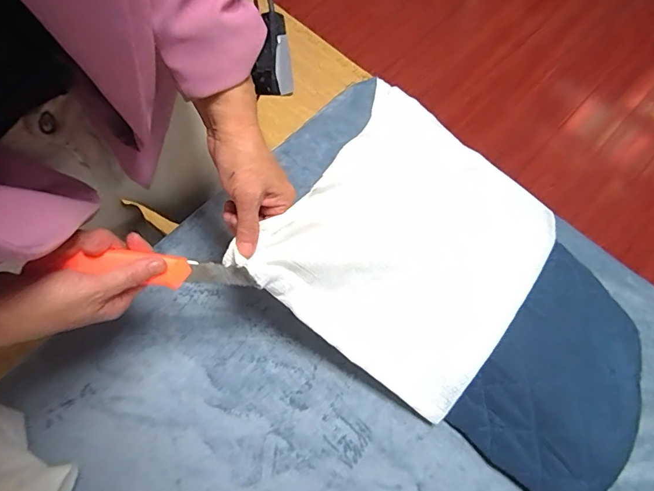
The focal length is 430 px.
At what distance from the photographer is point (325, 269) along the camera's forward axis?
1.460 feet

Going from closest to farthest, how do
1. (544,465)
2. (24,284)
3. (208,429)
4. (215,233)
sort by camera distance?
1. (24,284)
2. (544,465)
3. (208,429)
4. (215,233)

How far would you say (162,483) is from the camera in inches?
18.41

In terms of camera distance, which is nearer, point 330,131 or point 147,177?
point 147,177

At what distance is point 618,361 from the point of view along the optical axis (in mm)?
449

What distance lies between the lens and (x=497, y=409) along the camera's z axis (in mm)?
454

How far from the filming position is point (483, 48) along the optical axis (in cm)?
209.4

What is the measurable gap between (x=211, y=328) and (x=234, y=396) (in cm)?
8.6

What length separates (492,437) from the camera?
17.85 inches

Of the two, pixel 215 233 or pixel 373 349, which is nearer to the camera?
pixel 373 349

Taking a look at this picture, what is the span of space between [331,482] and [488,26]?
2.20m

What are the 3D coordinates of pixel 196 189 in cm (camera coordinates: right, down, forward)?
(-18.7, -8.1, 63.1)

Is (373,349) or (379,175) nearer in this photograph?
(373,349)

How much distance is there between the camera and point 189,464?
47.6cm

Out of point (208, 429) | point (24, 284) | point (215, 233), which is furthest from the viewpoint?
point (215, 233)

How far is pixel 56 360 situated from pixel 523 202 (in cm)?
61.2

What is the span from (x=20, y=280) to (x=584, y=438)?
1.748 feet

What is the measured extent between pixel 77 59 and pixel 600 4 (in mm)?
2043

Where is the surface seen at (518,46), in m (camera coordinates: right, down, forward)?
(0.907, -0.942, 1.972)

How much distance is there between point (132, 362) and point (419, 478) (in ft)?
1.15

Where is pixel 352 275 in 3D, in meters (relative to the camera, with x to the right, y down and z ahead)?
(0.028, 0.032, 0.459)

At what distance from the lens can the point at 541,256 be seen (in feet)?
1.65

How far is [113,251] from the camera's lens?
0.38 meters
